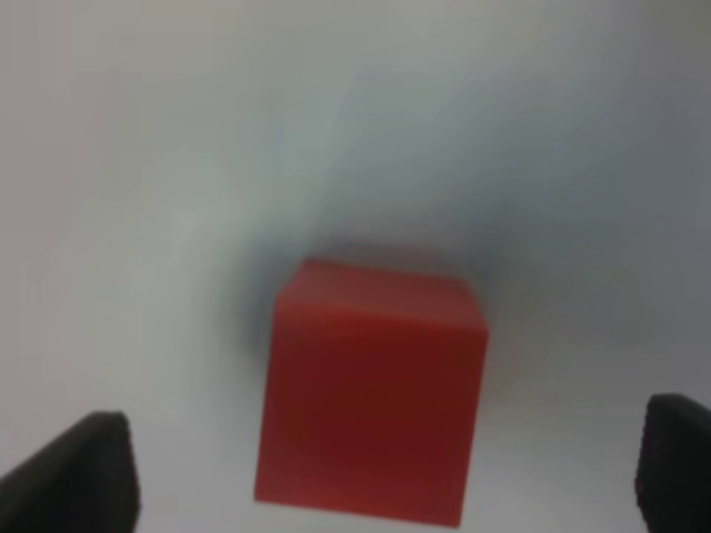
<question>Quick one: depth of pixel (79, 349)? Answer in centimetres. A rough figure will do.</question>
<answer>17 centimetres</answer>
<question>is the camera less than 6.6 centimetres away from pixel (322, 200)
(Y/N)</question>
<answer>N</answer>
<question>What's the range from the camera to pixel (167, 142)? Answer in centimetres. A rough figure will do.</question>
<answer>16 centimetres</answer>
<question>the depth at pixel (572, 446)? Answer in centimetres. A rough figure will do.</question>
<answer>17 centimetres</answer>
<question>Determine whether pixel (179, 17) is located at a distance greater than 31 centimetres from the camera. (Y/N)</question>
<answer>N</answer>
